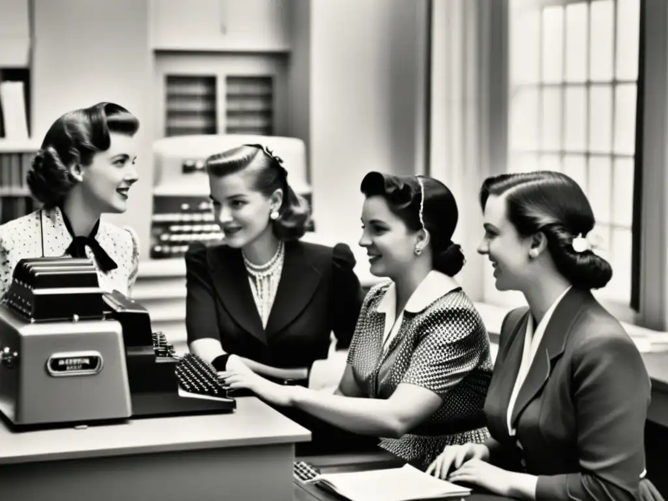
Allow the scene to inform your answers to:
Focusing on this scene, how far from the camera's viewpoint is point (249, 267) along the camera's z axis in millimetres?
3266

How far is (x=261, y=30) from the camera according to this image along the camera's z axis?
5195 millimetres

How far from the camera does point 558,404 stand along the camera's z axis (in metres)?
2.20

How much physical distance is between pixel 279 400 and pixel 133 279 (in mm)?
1074

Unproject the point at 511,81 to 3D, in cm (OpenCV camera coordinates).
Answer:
(77, -74, 455)

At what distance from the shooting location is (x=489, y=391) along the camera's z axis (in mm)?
2418

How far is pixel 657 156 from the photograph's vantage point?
3.36m

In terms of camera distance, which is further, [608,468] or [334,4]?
[334,4]

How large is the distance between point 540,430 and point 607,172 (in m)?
1.91

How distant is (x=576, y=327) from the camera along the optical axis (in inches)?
87.5

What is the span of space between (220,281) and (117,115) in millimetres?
597

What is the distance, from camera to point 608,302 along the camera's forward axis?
12.5ft

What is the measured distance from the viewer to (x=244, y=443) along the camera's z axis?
211 cm

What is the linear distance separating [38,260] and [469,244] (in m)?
2.73

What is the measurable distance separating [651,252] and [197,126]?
8.44 ft

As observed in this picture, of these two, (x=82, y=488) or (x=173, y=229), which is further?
(x=173, y=229)

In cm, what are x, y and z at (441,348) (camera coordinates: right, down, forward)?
(27, 24, 261)

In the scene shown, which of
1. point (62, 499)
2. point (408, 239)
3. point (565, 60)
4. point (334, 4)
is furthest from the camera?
point (334, 4)

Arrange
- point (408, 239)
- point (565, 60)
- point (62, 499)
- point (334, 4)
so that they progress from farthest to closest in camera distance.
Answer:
1. point (334, 4)
2. point (565, 60)
3. point (408, 239)
4. point (62, 499)

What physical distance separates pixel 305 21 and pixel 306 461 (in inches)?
122

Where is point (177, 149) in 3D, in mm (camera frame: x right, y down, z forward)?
(-734, -472, 4887)

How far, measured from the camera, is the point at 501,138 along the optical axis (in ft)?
15.2
